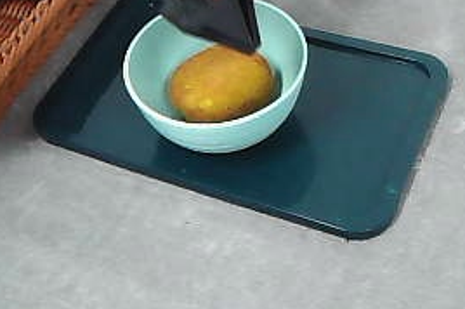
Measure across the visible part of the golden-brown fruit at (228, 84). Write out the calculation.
Actual size ≈ 7.4 cm
Opposite edges: (167, 84), (278, 84)
Size in the image = 278 - 167 = 111 px
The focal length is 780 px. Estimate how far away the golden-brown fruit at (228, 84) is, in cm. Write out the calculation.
Depth = focal length · actual size / size in the image = 780 · 7.4 / 111 = 52.0 cm
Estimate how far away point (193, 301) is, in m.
0.469
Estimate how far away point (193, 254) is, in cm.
48.8
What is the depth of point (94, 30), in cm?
62.0
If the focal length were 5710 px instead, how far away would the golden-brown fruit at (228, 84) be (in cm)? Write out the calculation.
Depth = focal length · actual size / size in the image = 5710 · 7.4 / 111 = 380.7 cm
